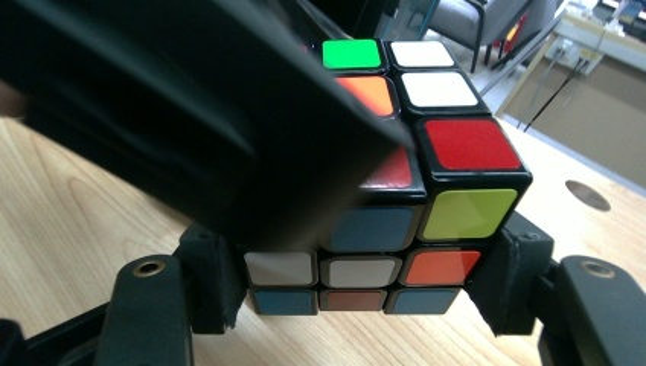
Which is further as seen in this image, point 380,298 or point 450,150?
point 380,298

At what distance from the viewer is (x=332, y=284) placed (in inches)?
3.33

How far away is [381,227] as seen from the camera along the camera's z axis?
6.8cm

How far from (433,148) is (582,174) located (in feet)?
1.510

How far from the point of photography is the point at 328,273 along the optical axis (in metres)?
0.081

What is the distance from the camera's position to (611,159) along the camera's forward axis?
1323 mm

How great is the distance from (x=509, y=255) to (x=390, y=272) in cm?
2.6

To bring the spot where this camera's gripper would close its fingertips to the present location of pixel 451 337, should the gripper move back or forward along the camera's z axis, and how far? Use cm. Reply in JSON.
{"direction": "forward", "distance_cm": 7.7}

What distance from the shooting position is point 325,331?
0.172 m

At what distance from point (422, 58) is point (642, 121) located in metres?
1.642

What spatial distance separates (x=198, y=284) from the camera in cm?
7.1

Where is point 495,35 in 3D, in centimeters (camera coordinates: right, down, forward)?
(152.5, -128.7, 288.3)

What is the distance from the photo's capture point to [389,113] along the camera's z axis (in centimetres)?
7.3

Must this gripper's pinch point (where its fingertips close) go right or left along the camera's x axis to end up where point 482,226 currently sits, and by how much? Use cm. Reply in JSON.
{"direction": "right", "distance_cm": 2.5}

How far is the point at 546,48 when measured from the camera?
1.286m

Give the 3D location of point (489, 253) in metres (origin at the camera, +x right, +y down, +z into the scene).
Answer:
(0.040, 0.017, 0.078)

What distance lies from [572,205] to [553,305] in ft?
1.158

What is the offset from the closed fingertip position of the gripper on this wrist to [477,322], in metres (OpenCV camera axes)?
(0.087, 0.079, 0.090)

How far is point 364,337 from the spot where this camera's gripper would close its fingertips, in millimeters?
99

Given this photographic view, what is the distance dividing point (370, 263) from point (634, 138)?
1679mm

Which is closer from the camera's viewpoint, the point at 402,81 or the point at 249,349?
the point at 402,81

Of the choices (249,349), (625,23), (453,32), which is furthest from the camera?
(453,32)

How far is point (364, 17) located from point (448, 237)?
1480mm

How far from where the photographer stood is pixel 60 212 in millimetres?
181

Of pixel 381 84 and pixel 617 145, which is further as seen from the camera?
pixel 617 145

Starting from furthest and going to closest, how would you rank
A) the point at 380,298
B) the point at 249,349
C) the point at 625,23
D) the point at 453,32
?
the point at 453,32 > the point at 625,23 > the point at 249,349 > the point at 380,298

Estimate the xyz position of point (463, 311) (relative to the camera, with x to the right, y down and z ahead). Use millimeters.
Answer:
(88, 80, 205)
